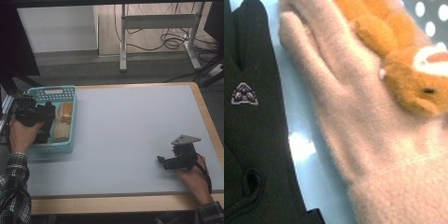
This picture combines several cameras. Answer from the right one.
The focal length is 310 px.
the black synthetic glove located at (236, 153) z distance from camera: 14.4 cm.
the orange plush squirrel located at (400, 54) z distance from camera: 16.2 cm.
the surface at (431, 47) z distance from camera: 16.0 cm.
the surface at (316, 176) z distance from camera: 18.5 cm.
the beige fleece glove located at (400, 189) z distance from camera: 15.5 cm.
